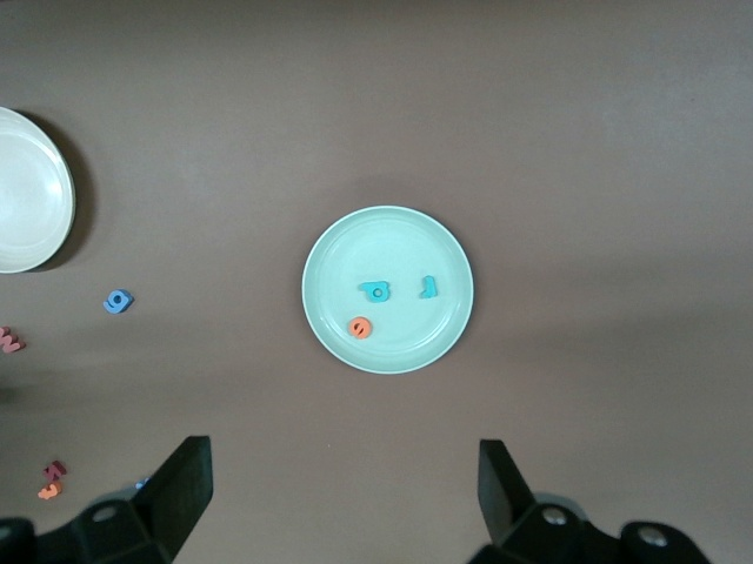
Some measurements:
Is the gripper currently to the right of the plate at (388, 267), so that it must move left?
no
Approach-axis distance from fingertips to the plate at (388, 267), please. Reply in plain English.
Only counting the approach direction, the plate at (388, 267) is forward of the fingertip plane by 38.5 cm.
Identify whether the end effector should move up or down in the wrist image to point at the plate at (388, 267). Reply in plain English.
The gripper, to aim squarely at the plate at (388, 267), must move in the image up.
